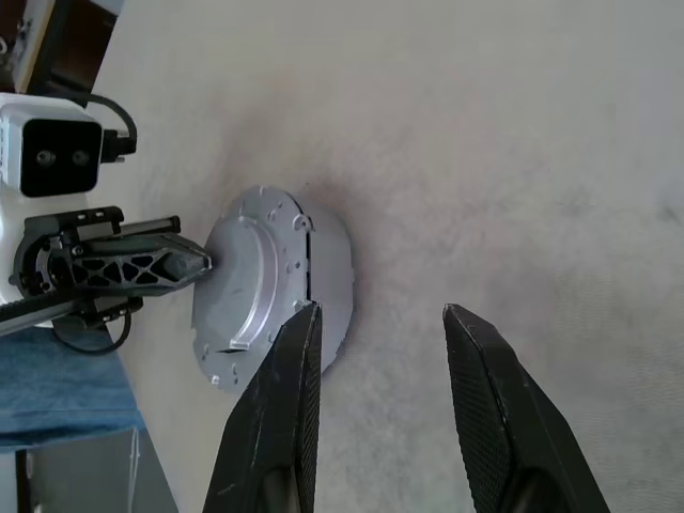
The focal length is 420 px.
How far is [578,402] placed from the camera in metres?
0.12

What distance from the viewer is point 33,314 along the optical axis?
17.1cm

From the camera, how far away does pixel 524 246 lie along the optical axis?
14.0 centimetres

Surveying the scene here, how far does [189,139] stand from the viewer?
326mm

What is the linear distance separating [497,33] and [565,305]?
0.341 feet

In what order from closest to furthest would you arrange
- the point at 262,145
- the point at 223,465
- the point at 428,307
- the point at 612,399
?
1. the point at 223,465
2. the point at 612,399
3. the point at 428,307
4. the point at 262,145

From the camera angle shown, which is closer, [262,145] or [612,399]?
[612,399]

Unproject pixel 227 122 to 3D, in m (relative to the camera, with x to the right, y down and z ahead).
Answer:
(-0.076, -0.093, 0.291)

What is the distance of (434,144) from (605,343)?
9.4 centimetres

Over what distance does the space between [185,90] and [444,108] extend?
0.863 feet

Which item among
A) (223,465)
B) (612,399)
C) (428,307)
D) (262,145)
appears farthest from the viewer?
(262,145)

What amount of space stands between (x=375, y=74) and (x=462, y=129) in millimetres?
63

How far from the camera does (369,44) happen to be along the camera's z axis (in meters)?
0.21

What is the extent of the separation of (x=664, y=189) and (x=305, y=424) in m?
0.11

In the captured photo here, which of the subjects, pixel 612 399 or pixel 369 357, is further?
pixel 369 357

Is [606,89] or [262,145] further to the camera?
[262,145]

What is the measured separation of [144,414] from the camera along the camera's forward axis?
297 mm

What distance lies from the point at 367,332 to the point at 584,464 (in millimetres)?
120

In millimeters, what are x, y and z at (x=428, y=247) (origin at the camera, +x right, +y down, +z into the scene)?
(36, -4, 166)

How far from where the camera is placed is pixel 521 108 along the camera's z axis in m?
0.14

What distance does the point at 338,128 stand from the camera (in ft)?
0.69

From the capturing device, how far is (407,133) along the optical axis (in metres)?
0.18

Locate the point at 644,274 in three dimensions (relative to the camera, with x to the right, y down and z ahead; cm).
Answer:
(8.6, 0.5, 11.7)
